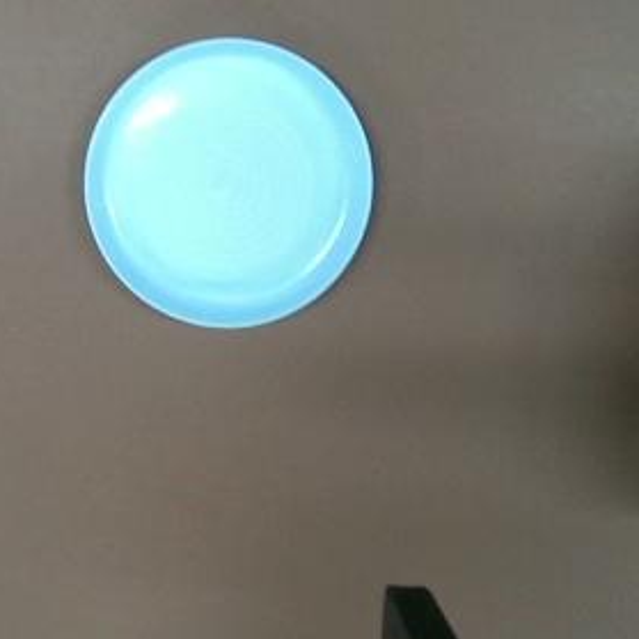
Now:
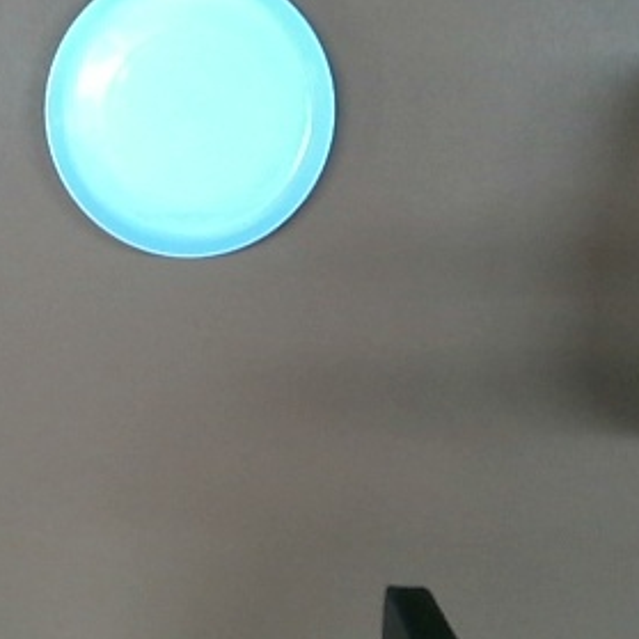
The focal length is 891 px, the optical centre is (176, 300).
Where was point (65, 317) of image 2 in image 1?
[98, 378]
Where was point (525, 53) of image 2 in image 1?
[567, 132]
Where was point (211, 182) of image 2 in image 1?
[247, 251]
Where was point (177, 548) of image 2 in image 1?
[202, 608]
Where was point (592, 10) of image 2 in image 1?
[636, 90]
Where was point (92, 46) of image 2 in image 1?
[133, 117]
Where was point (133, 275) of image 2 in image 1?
[167, 340]
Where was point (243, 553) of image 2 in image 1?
[268, 616]
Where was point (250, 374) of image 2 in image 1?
[280, 441]
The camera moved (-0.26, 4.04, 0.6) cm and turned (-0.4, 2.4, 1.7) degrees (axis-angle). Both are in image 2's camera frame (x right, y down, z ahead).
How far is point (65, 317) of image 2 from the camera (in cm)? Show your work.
Same point in image 1: (98, 378)
Lens distortion: small
Corrected for the turn = (98, 378) rotated by (0.4, -2.4, -1.7) degrees = (63, 375)
Parallax in y = 375 − 317 = 58 px
Pixels from centre = 375 − 300 = 75 px
Depth = (focal length × move down − pixels from centre × move ahead) ÷ parallax = (891 × 4.04 − 75 × 0.6) ÷ 58 = (3599.64 − 45) ÷ 58 = 3554.64 ÷ 58 = 61.3 cm
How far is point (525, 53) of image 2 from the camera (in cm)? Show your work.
Same point in image 1: (567, 132)
Lens distortion: small
Corrected for the turn = (567, 132) rotated by (0.4, -2.4, -1.7) degrees = (519, 118)
Parallax in y = 118 − 53 = 65 px
Pixels from centre = 118 − 300 = -182 px
Depth = (focal length × move down − pixels from centre × move ahead) ÷ parallax = (891 × 4.04 − (-182) × 0.6) ÷ 65 = (3599.64 − (-109.2)) ÷ 65 = 3708.84 ÷ 65 = 57.1 cm
